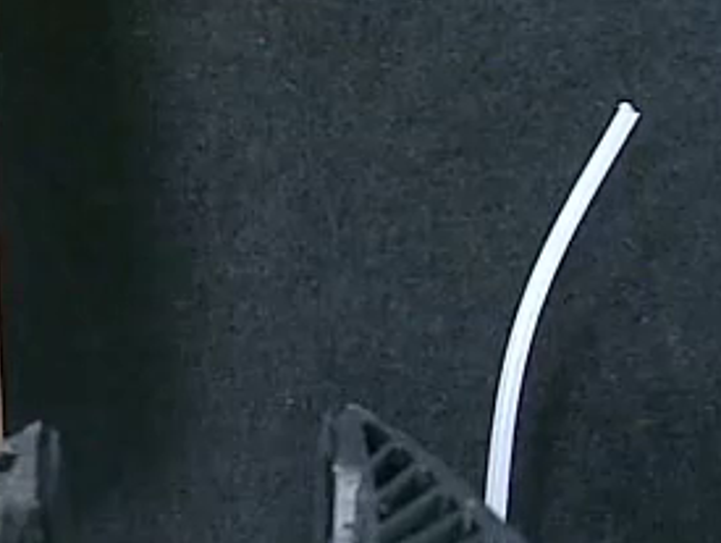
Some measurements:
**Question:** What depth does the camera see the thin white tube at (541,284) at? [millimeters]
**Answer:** Approx. 204 millimeters

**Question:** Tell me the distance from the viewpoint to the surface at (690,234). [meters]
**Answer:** Approx. 0.210 meters

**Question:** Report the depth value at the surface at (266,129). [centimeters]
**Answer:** Approx. 20.8 centimeters

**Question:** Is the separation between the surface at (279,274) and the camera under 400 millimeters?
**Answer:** Yes

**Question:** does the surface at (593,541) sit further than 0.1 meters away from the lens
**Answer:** Yes

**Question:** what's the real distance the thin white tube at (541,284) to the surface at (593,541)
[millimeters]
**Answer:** Approx. 42 millimeters

